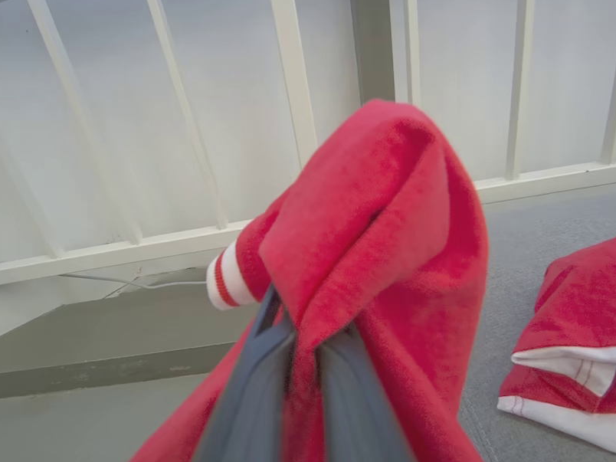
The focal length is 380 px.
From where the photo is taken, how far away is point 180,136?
0.936 m

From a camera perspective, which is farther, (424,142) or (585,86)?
(585,86)

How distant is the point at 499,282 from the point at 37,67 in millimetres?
1030

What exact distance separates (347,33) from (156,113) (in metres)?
0.489

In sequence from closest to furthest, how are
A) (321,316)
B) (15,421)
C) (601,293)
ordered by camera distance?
(321,316), (601,293), (15,421)

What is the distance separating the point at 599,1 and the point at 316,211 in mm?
1066

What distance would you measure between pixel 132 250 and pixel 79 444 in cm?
39.0

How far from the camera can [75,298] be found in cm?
99.9

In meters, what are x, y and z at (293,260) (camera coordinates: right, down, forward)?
(-0.003, 0.007, 0.086)

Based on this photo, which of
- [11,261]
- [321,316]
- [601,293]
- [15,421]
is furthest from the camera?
[11,261]

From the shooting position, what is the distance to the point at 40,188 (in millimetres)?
902

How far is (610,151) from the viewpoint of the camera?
2.420ft

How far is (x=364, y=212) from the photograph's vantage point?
0.086 metres

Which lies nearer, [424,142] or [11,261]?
[424,142]

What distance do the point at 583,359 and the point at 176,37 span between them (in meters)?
0.925

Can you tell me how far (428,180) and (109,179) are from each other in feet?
2.519

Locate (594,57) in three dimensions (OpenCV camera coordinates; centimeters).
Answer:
(64.8, -39.4, 86.6)

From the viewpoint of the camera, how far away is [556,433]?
22.6 centimetres

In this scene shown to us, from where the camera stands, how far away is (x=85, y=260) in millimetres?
798

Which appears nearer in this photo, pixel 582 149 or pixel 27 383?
pixel 27 383

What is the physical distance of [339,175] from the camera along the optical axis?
90 mm

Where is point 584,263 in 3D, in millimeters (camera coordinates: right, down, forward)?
(179, 21, 245)

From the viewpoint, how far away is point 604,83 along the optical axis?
2.887 feet
